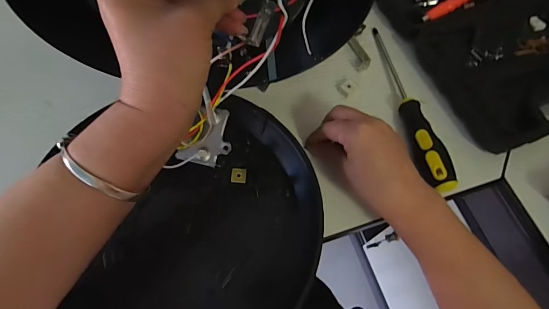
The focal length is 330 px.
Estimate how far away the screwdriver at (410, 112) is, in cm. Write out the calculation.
Opposite edges: (372, 33), (457, 181)
Actual size across the view: about 18.8 cm
Size in pixels = sqrt((457 - 372)^2 + (181 - 33)^2) = 171 px
Distance from the camera = focal length * actual size / size in pixels = 330 * 18.8 / 171 = 36.3 cm
